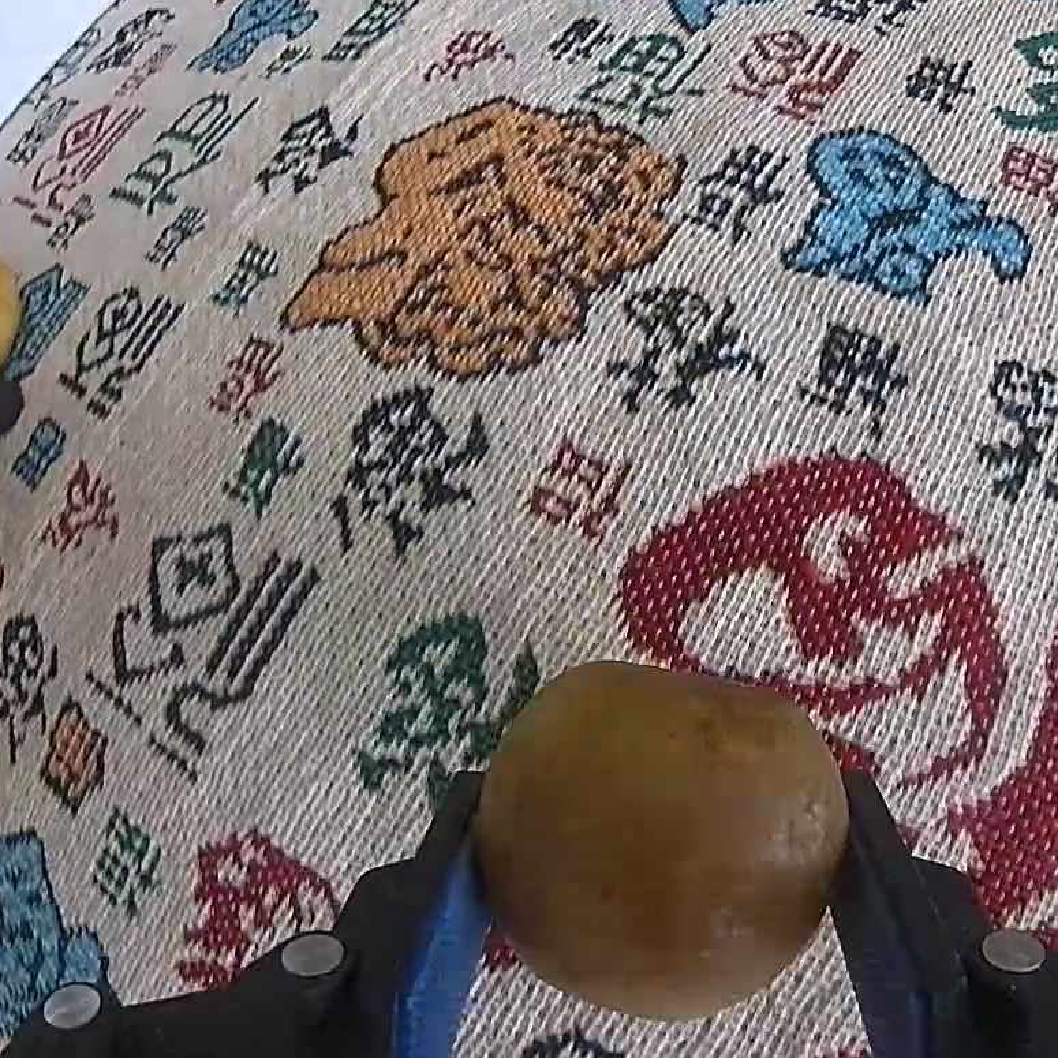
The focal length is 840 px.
Prompt: I'm trying to tell which is farther from the camera, the round brownish fruit at (658,840) or the desk at (920,213).
Response: the desk

Prompt: how wide is the round brownish fruit at (658,840), more than 0.8 in?
Response: yes

